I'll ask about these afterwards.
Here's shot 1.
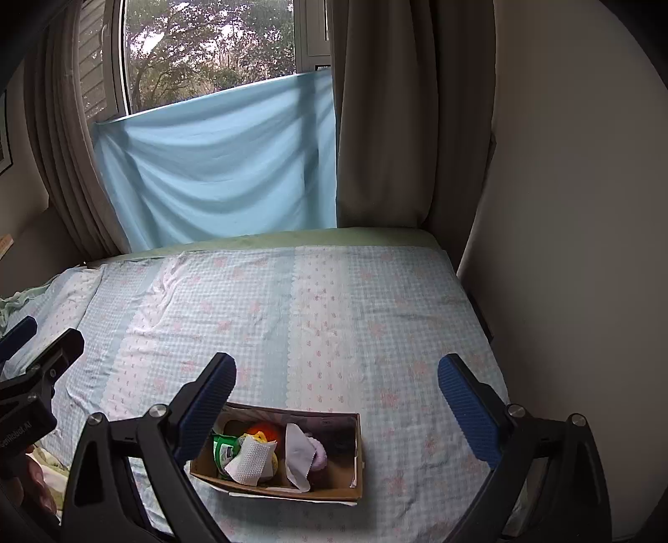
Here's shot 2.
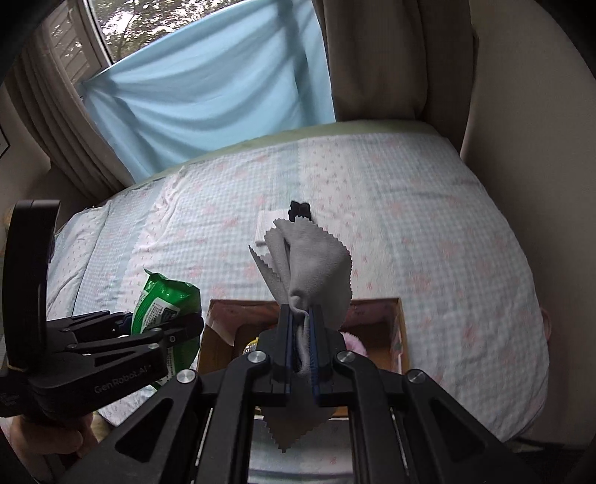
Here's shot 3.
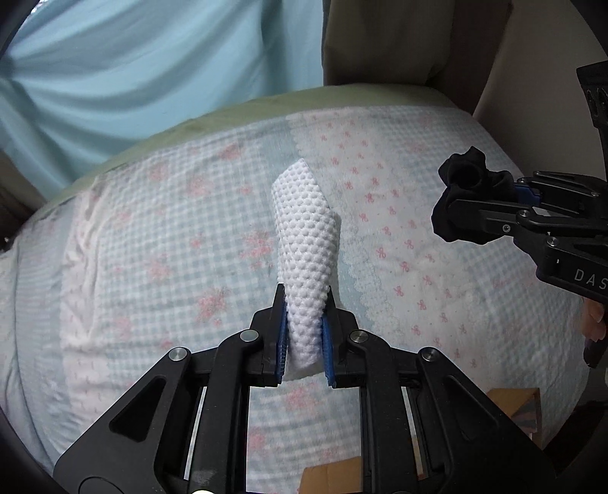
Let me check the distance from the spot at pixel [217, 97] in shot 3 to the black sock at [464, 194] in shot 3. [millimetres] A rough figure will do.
Approximately 764 millimetres.
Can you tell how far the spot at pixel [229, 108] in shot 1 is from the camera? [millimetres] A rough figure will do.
Close to 783 millimetres.
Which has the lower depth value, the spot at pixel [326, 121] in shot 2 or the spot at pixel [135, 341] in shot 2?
The spot at pixel [135, 341] in shot 2 is the nearer one.
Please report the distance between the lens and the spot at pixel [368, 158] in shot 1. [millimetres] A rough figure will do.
It's about 800 millimetres away.
